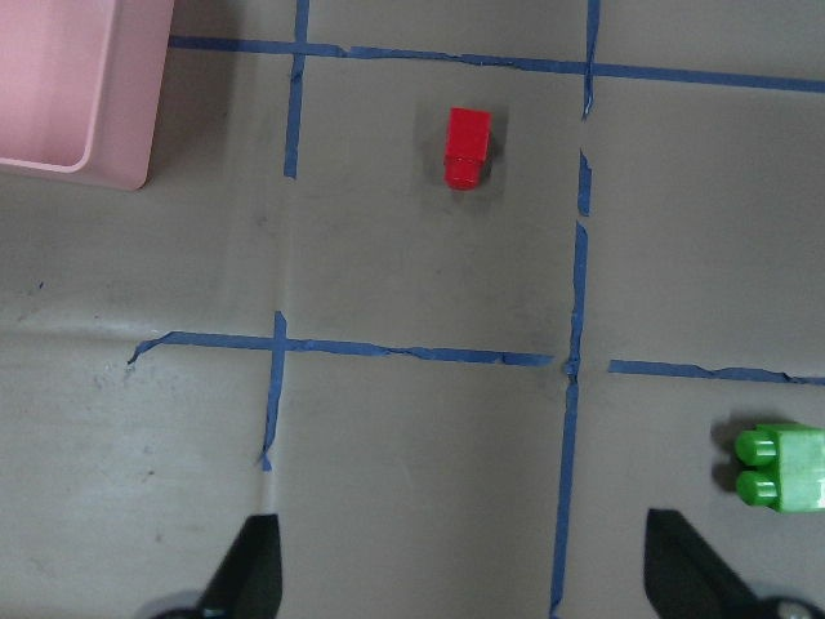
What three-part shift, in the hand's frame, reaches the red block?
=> 3 cm right, 16 cm up and 31 cm forward
